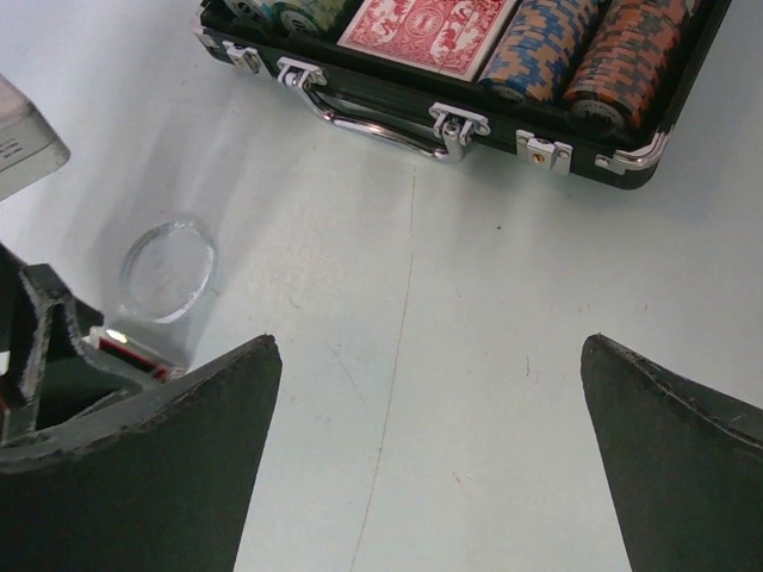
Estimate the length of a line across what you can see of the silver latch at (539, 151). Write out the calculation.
Actual span ≈ 2.8 cm
Edge pixels: (516, 144), (570, 161)
Apparent span = √((570 - 516)² + (161 - 144)²) = 57 px
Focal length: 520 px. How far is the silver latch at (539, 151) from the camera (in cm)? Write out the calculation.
Distance = focal length × actual span / apparent span = 520 × 2.8 / 57 = 25.5 cm
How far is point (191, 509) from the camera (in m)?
0.097
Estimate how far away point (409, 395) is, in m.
0.261
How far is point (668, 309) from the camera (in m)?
0.245
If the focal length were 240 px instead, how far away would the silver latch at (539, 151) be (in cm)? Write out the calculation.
Distance = focal length × actual span / apparent span = 240 × 2.8 / 57 = 11.8 cm
